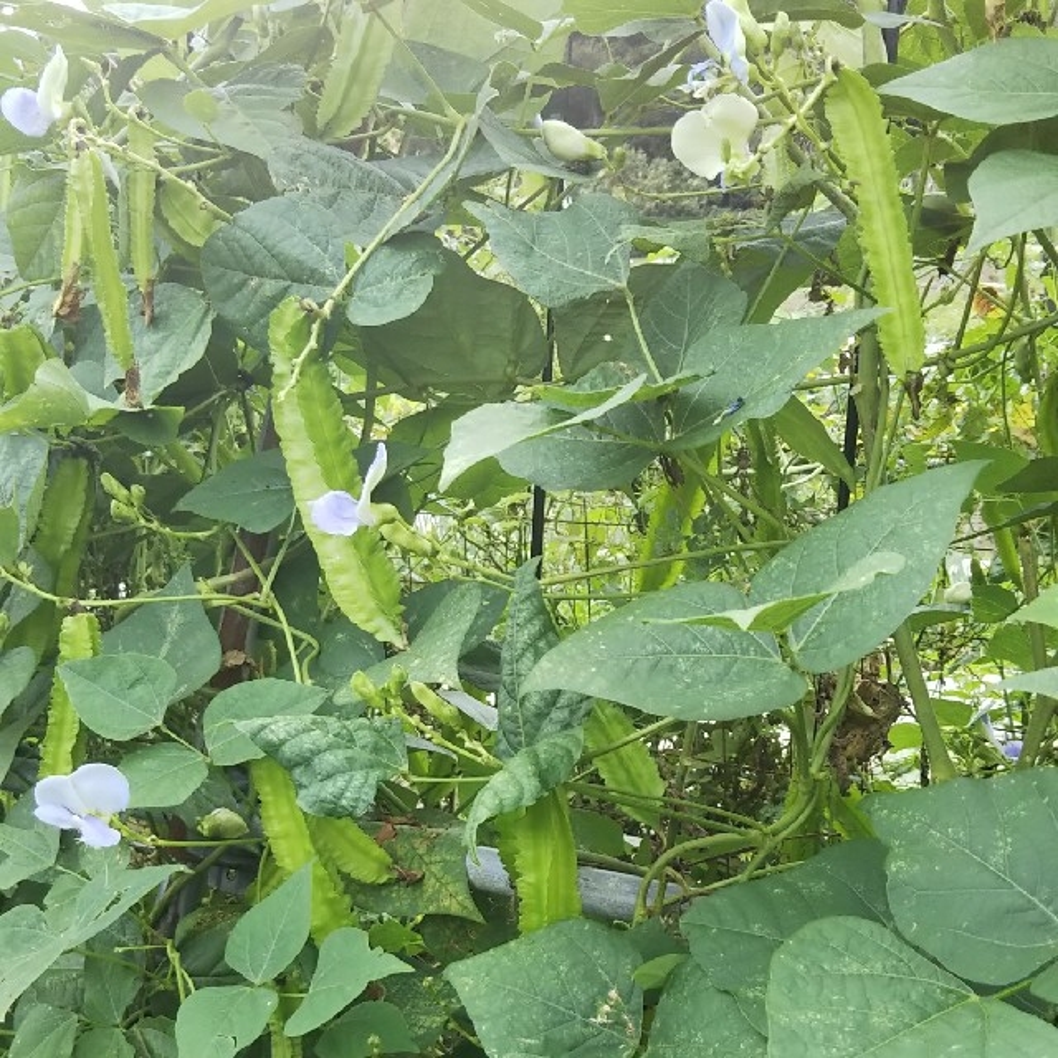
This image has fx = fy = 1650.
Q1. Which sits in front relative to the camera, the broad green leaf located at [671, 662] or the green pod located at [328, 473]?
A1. the broad green leaf

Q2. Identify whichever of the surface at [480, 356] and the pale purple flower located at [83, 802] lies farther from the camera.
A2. the surface at [480, 356]

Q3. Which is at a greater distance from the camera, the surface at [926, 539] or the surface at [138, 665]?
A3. the surface at [138, 665]

